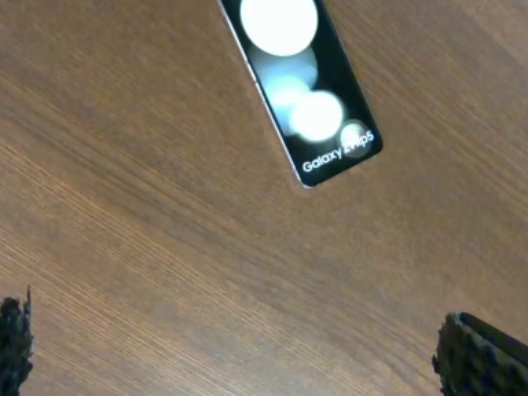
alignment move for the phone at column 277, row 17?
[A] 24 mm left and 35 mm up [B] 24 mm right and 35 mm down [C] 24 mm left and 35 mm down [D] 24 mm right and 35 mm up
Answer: [D]
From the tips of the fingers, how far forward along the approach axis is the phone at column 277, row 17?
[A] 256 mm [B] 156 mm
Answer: [A]
